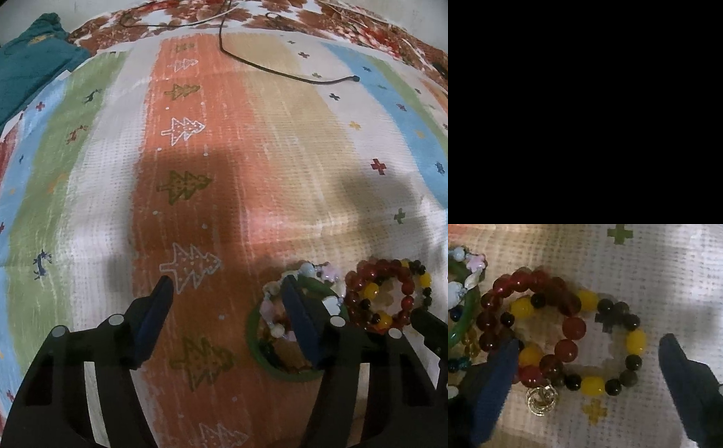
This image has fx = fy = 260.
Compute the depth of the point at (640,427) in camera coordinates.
5.9 inches.
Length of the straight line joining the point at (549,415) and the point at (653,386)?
2.5 inches.
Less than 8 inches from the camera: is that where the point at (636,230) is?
Yes.
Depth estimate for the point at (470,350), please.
6.4 inches.
